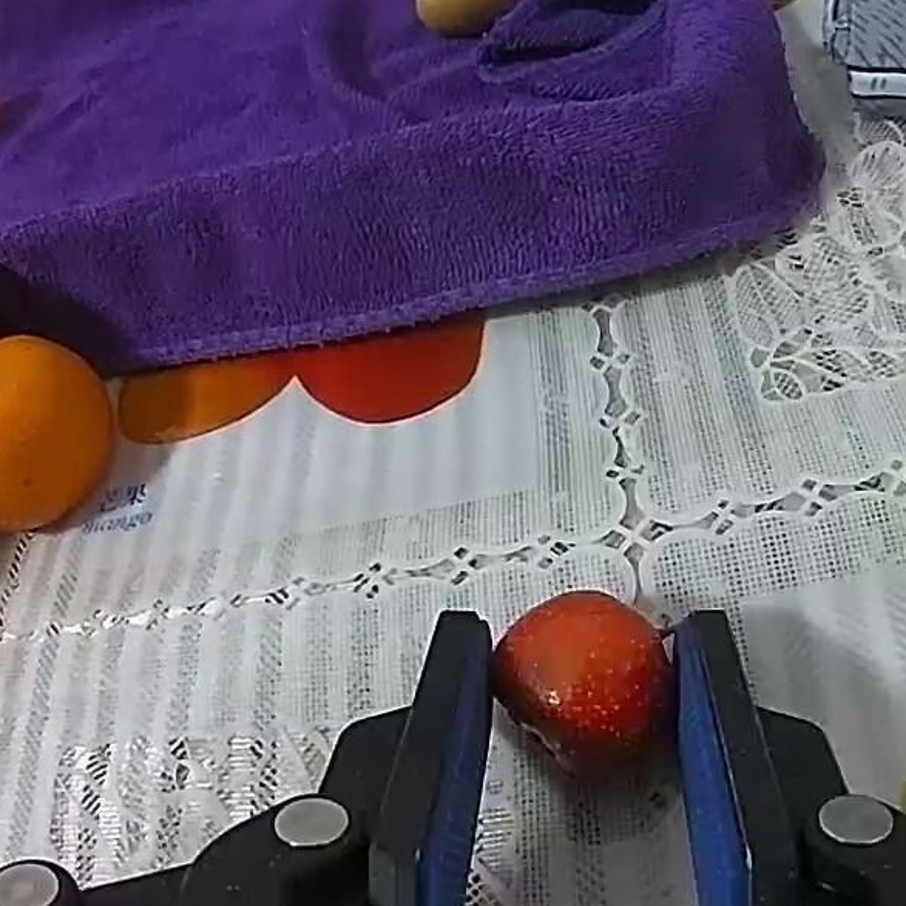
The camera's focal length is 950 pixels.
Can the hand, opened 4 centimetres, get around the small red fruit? Yep
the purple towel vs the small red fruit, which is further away The purple towel
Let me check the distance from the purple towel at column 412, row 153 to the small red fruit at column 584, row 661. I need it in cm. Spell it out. Nine centimetres
